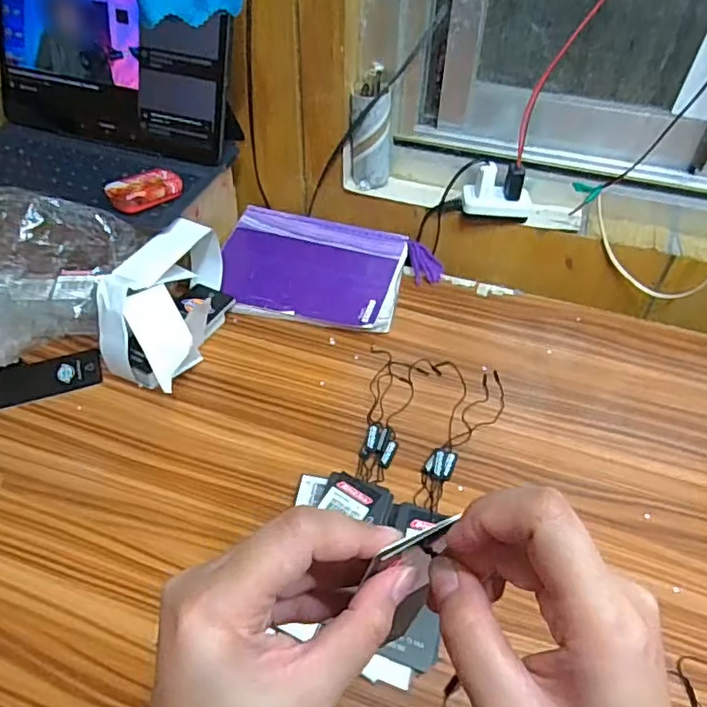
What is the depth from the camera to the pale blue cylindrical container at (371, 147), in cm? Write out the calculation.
Edge pixels: (371, 97), (370, 189)
Physical span parallel to the image plane: about 10.0 cm
Span in pixels = sqrt((371 - 370)^2 + (189 - 97)^2) = 92 px
Focal length: about 580 px
Depth = focal length * physical span / span in pixels = 580 * 10.0 / 92 = 63.0 cm
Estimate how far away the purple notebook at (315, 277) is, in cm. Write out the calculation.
Edge pixels: (222, 254), (398, 288)
Physical span parallel to the image plane: about 20.1 cm
Span in pixels = sqrt((398 - 222)^2 + (288 - 254)^2) = 179 px
Depth = focal length * physical span / span in pixels = 580 * 20.1 / 179 = 65.1 cm
